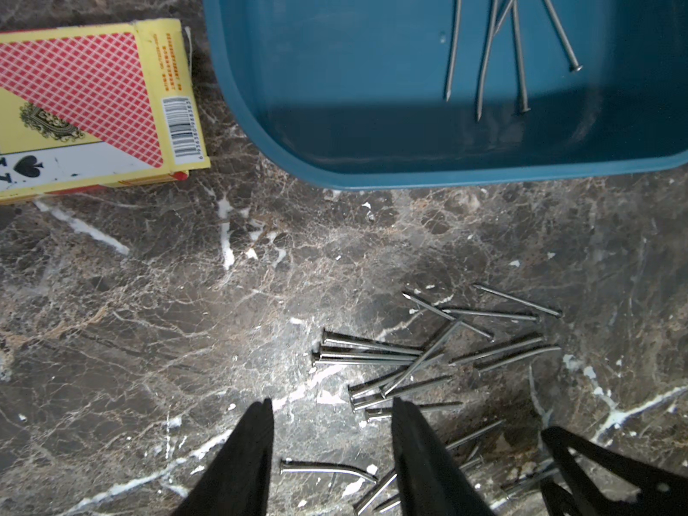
**Question:** in gripper-cam coordinates, is the playing-card box at pixel <64, 110> an up move or a down move?
A) up
B) down
**Answer:** A

**Question:** How much does the wrist need to advance for the fingertips to be even with the playing-card box at pixel <64, 110>?
A) 5.3 cm
B) 8.4 cm
**Answer:** B

**Question:** If the gripper were to line up with the playing-card box at pixel <64, 110>, would it shift left or right?
A) left
B) right
**Answer:** A

